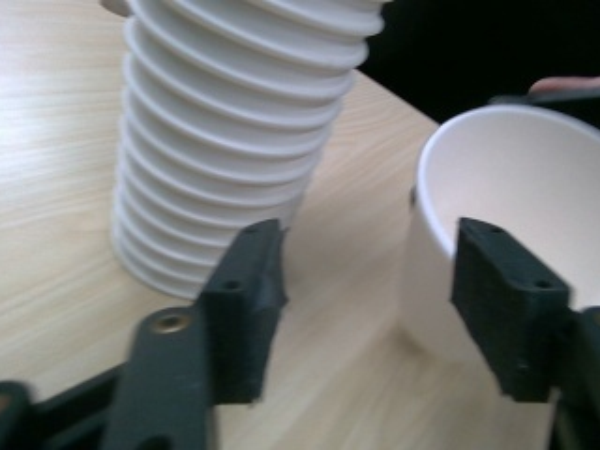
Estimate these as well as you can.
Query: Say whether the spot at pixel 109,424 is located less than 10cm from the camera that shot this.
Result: Yes.
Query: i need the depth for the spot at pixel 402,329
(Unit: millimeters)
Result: 233mm.
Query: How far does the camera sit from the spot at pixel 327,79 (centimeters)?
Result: 14.5cm.
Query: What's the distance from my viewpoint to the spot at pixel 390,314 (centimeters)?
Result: 23.9cm.
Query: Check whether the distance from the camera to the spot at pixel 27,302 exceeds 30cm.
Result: No.
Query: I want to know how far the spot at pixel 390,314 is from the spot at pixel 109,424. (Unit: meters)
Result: 0.205m.
